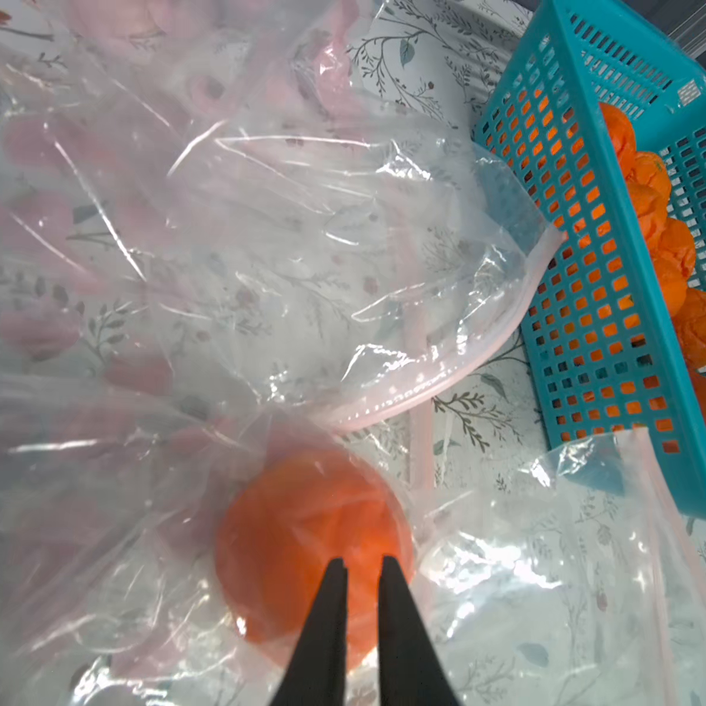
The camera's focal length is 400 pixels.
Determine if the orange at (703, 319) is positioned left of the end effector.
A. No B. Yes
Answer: A. No
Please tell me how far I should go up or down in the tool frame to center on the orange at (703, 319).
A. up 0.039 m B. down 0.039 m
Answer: B. down 0.039 m
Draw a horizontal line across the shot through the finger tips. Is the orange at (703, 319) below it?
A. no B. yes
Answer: A. no
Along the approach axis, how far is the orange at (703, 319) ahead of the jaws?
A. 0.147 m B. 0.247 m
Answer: B. 0.247 m
